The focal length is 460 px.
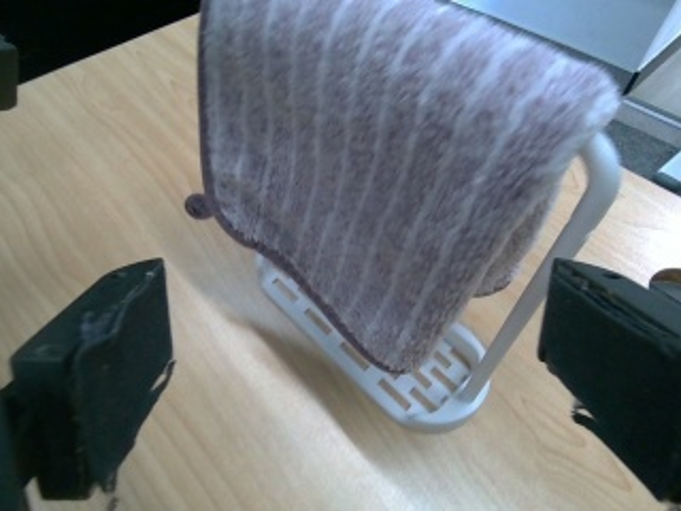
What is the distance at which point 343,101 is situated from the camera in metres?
0.160

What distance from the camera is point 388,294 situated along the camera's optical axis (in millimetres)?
188

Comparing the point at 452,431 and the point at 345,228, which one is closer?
the point at 345,228

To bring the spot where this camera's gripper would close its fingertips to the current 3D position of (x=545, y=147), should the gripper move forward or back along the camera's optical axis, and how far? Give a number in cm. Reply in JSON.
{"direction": "forward", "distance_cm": 1.8}

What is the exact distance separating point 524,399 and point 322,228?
0.159 meters

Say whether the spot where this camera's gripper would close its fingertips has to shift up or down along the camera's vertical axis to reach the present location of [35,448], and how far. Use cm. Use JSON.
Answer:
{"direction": "down", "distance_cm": 2.0}

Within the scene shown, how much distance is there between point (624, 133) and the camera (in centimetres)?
137.5

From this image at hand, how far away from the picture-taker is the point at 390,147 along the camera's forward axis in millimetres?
157

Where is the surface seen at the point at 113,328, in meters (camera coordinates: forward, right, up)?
(0.069, -0.035, -0.011)

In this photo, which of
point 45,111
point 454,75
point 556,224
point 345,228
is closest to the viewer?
point 454,75

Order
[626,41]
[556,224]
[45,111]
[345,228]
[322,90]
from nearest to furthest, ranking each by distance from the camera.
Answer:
[322,90] → [345,228] → [556,224] → [45,111] → [626,41]

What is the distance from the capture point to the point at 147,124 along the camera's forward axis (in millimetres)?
408

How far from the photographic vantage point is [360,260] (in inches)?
7.50

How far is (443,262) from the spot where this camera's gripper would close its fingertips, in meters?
0.061

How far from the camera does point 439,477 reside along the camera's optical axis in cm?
23.9

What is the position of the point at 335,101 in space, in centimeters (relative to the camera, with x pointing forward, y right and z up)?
(16.2, -0.2, 5.4)

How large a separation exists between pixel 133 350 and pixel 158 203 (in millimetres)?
302

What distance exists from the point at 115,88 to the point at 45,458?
46.3 cm

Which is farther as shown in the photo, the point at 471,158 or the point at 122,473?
the point at 122,473

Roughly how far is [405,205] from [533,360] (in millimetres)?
166

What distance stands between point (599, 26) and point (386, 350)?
1591mm

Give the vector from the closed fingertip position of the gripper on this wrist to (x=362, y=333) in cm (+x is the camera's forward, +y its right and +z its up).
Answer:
(9.6, 0.7, -2.8)

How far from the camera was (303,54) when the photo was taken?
0.531ft

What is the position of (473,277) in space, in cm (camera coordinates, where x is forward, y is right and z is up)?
(16.2, 4.5, -0.8)

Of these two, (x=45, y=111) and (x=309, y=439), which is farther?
(x=45, y=111)

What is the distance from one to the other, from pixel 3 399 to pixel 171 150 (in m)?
0.362

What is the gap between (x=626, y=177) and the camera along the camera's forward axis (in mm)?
373
